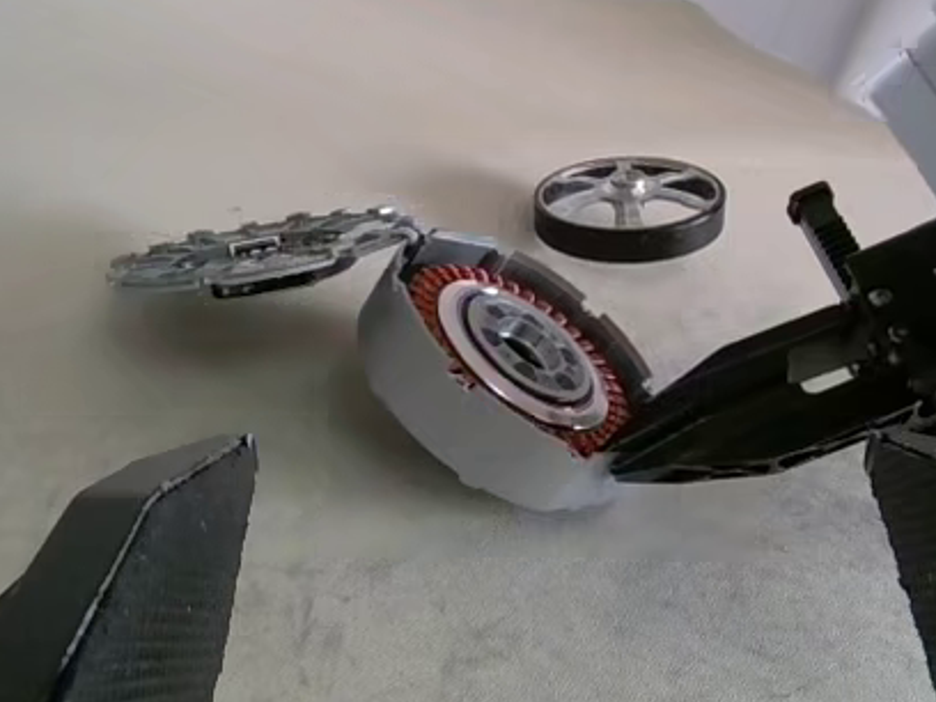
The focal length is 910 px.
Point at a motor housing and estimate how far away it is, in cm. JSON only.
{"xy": [496, 368], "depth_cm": 25.1}
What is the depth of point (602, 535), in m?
0.248
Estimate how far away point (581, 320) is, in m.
0.294
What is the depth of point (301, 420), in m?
0.257
